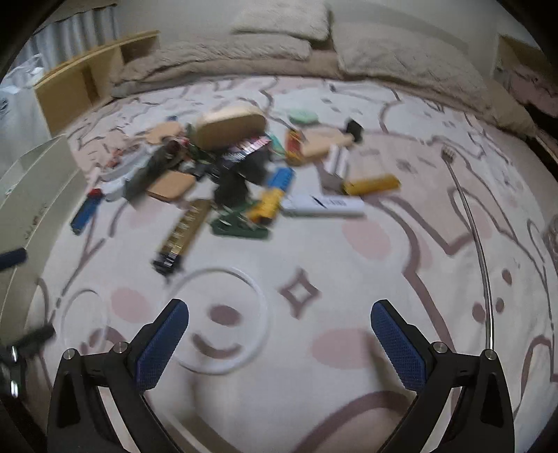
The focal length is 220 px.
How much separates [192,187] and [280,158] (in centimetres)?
10.8

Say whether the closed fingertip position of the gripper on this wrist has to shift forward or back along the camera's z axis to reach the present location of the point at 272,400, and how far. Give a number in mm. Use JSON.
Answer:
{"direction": "back", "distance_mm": 26}

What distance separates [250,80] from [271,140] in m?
0.407

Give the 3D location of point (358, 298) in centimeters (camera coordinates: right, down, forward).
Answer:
(5.5, 4.2, 14.2)

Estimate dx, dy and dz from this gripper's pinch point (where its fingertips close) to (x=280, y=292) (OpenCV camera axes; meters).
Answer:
(-0.002, 0.000, 0.019)

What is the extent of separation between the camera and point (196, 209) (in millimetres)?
189

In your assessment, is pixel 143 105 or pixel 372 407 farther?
pixel 143 105

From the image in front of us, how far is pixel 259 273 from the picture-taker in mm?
158

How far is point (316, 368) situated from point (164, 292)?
124 millimetres

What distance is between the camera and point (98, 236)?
186mm

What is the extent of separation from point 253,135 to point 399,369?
0.261 meters

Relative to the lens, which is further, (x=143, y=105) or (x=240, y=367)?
(x=143, y=105)

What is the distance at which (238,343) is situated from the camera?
0.415 ft

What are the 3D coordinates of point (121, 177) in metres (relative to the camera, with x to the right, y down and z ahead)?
(-0.226, -0.088, 0.234)

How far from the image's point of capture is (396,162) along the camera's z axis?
253 mm

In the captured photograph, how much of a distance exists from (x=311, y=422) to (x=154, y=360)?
3.76 inches

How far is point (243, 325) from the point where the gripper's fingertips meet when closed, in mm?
34

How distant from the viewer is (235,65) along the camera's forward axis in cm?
53.3

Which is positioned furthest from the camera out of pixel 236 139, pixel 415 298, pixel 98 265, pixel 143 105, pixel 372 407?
pixel 143 105

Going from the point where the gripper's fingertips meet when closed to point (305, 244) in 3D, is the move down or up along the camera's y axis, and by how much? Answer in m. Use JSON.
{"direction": "up", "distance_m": 0.033}

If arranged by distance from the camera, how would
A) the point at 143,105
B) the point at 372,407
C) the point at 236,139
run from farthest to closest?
1. the point at 143,105
2. the point at 236,139
3. the point at 372,407

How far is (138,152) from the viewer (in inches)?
9.84

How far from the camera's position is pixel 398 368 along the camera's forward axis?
0.072m

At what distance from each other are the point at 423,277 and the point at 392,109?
41.6 centimetres

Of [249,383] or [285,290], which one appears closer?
[249,383]

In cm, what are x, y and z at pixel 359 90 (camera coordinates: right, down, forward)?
(20.0, -38.2, 42.5)

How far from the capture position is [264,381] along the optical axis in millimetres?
111
